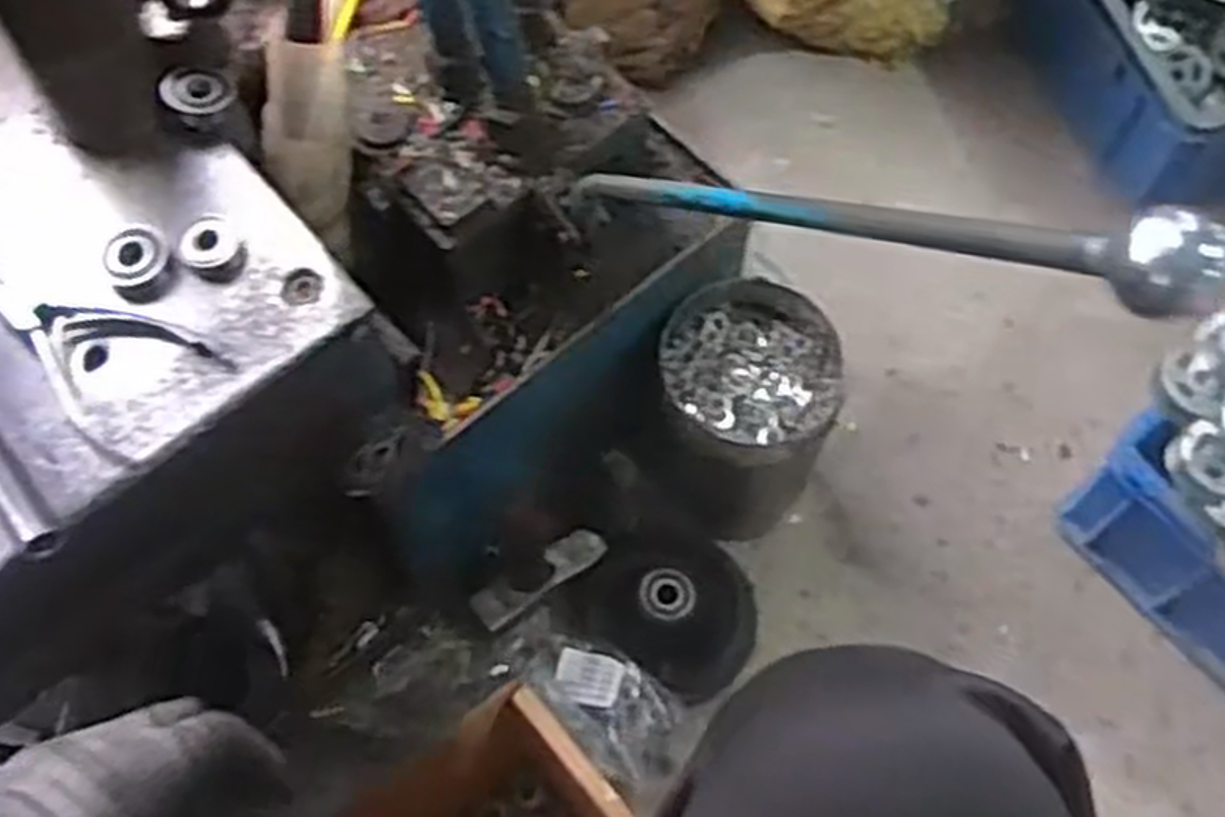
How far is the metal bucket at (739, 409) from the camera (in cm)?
88.9
